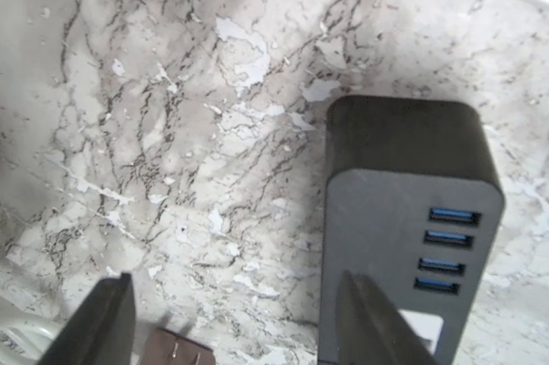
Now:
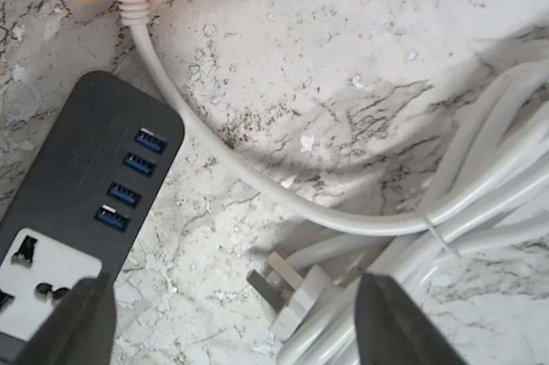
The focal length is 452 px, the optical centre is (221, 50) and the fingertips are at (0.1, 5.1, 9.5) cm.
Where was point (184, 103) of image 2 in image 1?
out of view
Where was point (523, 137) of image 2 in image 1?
out of view
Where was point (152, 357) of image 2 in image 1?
[537, 283]
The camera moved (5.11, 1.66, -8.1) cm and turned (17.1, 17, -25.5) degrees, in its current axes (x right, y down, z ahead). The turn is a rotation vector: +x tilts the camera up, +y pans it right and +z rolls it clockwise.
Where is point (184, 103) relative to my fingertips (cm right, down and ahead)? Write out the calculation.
Same point in image 1: out of view, so can't triangulate
Estimated depth ≈ 21.1 cm
Right of the camera ≈ -1.7 cm
Down from the camera ≈ 2.3 cm
Offset = (right, down, depth) - fingertips = (-1.7, 2.3, 21.1) - (0.1, 5.1, 9.5) = (-1.8, -2.8, 11.6) cm
Between the fingers? no
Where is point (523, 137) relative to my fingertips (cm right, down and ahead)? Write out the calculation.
Same point in image 1: out of view, so can't triangulate
Estimated depth ≈ 16.7 cm
Right of the camera ≈ 11.1 cm
Down from the camera ≈ 3.0 cm
Offset = (right, down, depth) - fingertips = (11.1, 3.0, 16.7) - (0.1, 5.1, 9.5) = (11.0, -2.1, 7.2) cm
Between the fingers? no
